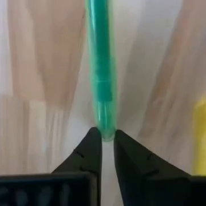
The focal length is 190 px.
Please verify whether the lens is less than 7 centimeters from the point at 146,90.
no
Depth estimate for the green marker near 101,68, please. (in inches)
4.0
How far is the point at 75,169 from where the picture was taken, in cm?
6.1
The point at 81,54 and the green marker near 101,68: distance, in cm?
1.3
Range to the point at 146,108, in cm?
11.4
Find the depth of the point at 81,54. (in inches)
3.9
